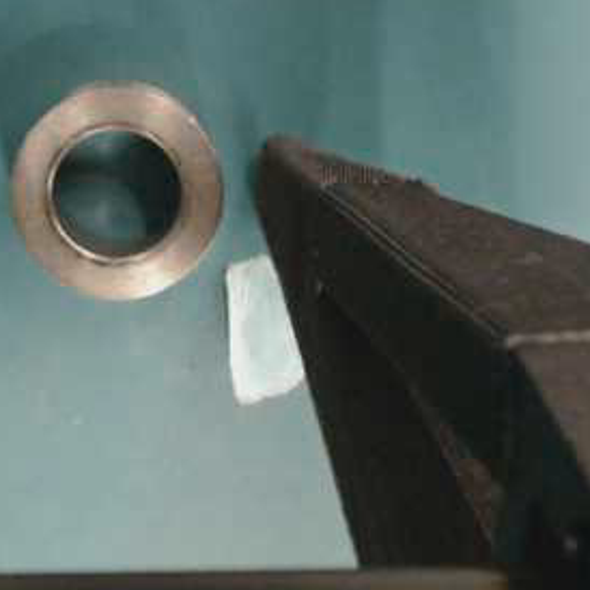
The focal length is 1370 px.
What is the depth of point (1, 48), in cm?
16.6
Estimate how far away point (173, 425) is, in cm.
17.3
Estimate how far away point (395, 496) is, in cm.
12.7
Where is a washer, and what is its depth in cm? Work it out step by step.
Pixel: (117, 186)
Edge pixels: (44, 116), (193, 266)
Apparent size = √((193 − 44)² + (266 − 116)²) = 211 px
Real size ≈ 2.5 cm
Distance from the camera = focal length × real size ÷ apparent size = 1370 × 2.5 ÷ 211 = 16.2 cm
